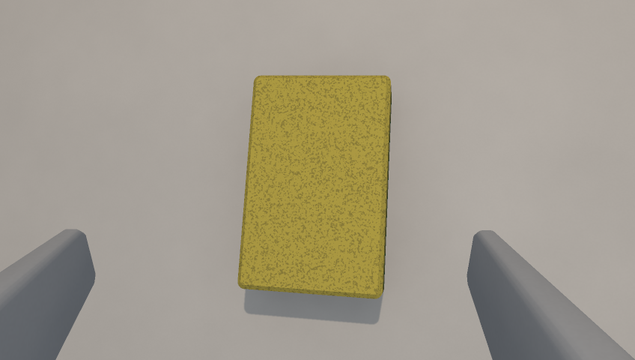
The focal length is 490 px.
I'm trying to tell which is farther from the camera, the spot at (96, 139) or the sponge at (317, 185).
Answer: The spot at (96, 139).
What is the depth value of the spot at (182, 146)? Report lengths in centimetres.
Answer: 25.9 centimetres.
Let me know the depth of the spot at (257, 88). Report lengths in centimetres.
Answer: 23.0 centimetres.
How far apart, point to point, are the sponge at (317, 185) and the spot at (532, 172)? Report lengths in centimetres.
Answer: 10.0 centimetres.
Distance of the spot at (532, 172) from the lens? Report lengths in centimetres.
Answer: 22.8 centimetres.
What is the depth value of the spot at (165, 144)? Report lengths in centimetres.
Answer: 26.1 centimetres.
Checking: how far is the spot at (395, 289) from my camera right now? Report lengths in centimetres.
Answer: 23.0 centimetres.
Range to the spot at (559, 230)? Report lengths in centimetres.
Answer: 22.2 centimetres.
